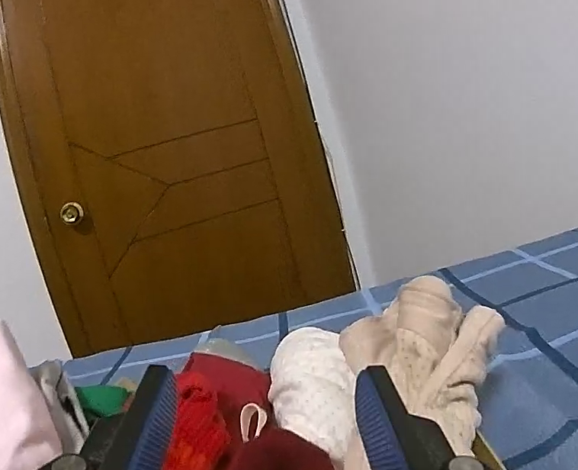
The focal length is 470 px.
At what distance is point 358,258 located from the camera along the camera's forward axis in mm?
1520

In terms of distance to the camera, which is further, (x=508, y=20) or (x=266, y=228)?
(x=266, y=228)

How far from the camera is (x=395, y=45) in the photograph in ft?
3.472

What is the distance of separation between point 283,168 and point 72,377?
1.012 m

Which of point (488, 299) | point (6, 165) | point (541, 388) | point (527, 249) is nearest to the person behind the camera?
point (541, 388)

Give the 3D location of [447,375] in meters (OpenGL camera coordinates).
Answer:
(0.075, -0.065, -0.207)

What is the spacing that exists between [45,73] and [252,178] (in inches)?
27.18

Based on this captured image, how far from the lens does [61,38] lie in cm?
115.5

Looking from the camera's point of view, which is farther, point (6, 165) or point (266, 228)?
point (266, 228)

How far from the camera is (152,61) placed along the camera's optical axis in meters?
1.259

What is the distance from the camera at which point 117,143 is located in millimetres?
1238

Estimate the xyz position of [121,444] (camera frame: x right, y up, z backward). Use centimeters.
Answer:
(-3.2, -4.1, -8.1)

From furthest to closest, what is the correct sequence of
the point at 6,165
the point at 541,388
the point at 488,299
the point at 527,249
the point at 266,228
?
the point at 266,228 > the point at 6,165 > the point at 527,249 > the point at 488,299 > the point at 541,388

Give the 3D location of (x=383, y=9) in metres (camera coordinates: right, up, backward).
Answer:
(0.238, 0.555, -1.048)

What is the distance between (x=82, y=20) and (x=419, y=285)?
132.1 centimetres

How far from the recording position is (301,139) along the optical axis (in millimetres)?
1438

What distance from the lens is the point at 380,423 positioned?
9.7 centimetres

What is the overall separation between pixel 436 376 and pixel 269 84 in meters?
1.303

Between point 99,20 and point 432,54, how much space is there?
92.5 centimetres

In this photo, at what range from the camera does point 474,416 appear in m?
0.208

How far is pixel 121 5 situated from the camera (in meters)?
1.212

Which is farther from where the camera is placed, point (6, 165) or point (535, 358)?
point (6, 165)

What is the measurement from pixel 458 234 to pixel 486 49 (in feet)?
1.446
